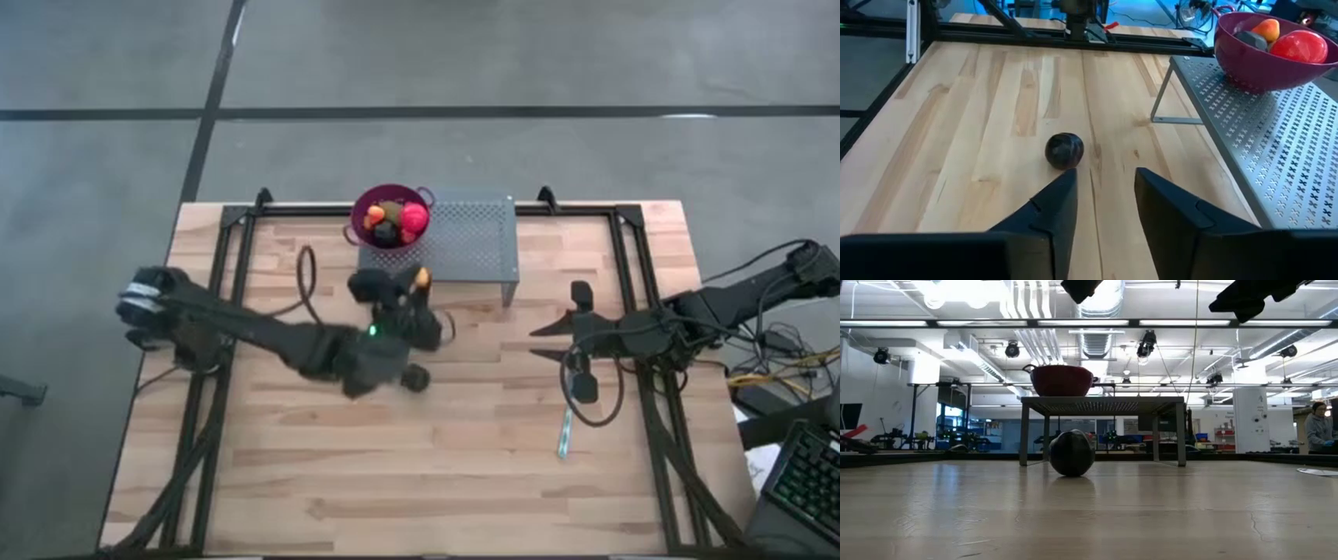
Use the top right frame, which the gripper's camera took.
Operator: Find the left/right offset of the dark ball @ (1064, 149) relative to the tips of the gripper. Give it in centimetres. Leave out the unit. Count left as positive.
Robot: 4.3
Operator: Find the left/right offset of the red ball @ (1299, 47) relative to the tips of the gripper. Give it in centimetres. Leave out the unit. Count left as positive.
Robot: -23.4
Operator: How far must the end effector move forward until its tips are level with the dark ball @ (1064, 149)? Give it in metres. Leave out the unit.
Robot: 0.239
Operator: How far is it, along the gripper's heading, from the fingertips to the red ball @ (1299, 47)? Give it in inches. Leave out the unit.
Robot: 8.3
